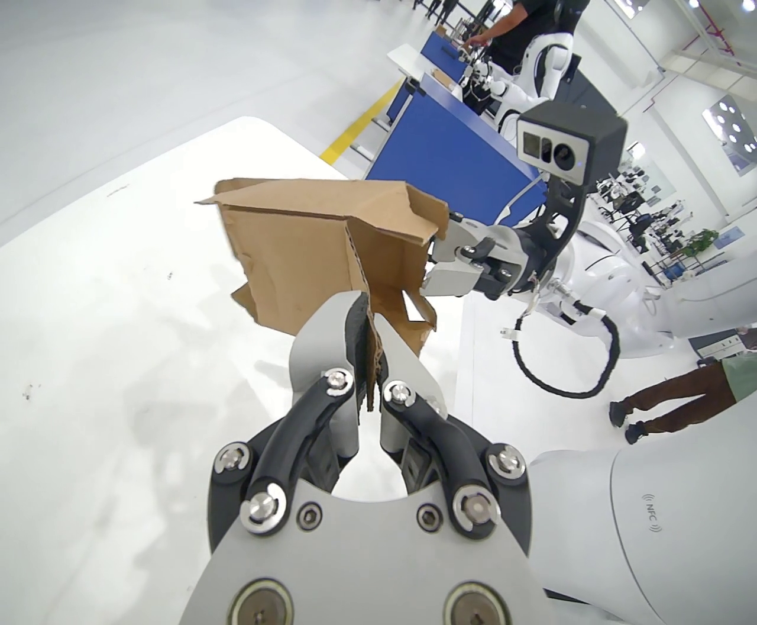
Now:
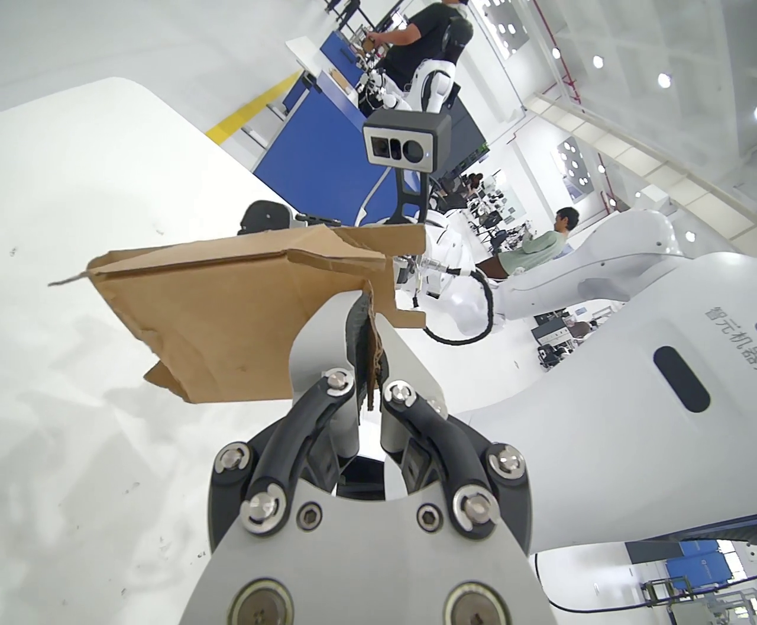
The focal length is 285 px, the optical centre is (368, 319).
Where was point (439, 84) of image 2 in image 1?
[554, 59]
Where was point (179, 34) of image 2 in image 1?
[293, 69]
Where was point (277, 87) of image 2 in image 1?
[380, 100]
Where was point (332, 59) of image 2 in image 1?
[434, 59]
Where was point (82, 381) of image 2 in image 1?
[224, 386]
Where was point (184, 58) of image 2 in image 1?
[299, 91]
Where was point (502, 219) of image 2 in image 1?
[645, 201]
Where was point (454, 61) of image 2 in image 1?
[571, 31]
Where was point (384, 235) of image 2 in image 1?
moved
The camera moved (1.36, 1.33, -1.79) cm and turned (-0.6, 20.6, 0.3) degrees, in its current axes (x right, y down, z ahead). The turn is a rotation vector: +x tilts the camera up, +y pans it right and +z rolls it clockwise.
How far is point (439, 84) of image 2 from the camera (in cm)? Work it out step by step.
Same point in image 1: (554, 59)
Lens distortion: too large to triangulate
Depth ≈ 184.3 cm
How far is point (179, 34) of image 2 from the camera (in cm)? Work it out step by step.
Same point in image 1: (293, 69)
Lens distortion: too large to triangulate
Depth ≈ 192.8 cm
